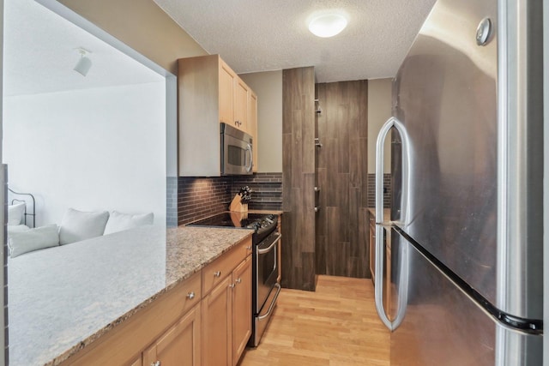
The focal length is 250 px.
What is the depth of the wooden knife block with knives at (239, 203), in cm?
305.9
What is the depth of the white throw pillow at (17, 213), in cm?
337.7
